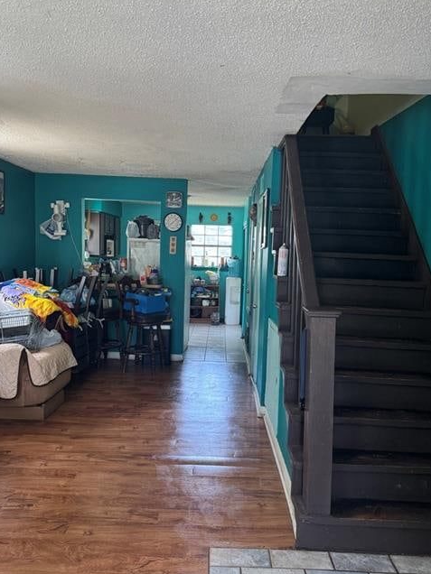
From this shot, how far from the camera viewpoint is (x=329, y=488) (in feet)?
6.97

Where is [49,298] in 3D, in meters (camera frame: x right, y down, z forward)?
(-1.61, 0.11, 4.29)

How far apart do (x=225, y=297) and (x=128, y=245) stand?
3123 millimetres

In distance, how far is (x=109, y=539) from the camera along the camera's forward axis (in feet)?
7.17

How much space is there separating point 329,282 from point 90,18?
2084 millimetres

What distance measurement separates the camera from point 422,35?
180 cm

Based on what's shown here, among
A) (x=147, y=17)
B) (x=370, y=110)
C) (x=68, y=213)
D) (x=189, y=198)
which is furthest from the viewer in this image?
(x=189, y=198)

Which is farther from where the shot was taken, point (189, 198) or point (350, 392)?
point (189, 198)

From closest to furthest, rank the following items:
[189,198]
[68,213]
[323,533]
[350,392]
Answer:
[323,533], [350,392], [68,213], [189,198]

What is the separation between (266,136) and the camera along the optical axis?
3.46 metres

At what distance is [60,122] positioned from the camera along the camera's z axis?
325 cm

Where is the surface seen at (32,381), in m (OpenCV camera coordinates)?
(-1.48, 0.76, 3.56)

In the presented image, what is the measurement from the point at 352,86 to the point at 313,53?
456mm

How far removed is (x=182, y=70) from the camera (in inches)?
88.6

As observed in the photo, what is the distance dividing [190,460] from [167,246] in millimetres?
3330

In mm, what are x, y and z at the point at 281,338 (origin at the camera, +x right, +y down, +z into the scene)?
(405, 320, 2728)

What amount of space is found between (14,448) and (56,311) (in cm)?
151

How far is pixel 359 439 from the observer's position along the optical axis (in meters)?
2.39

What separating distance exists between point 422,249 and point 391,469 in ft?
5.27

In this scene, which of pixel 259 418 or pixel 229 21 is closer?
pixel 229 21

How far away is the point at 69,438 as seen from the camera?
3328 millimetres

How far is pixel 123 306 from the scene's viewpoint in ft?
17.4

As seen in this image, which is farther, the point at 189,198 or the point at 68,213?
the point at 189,198
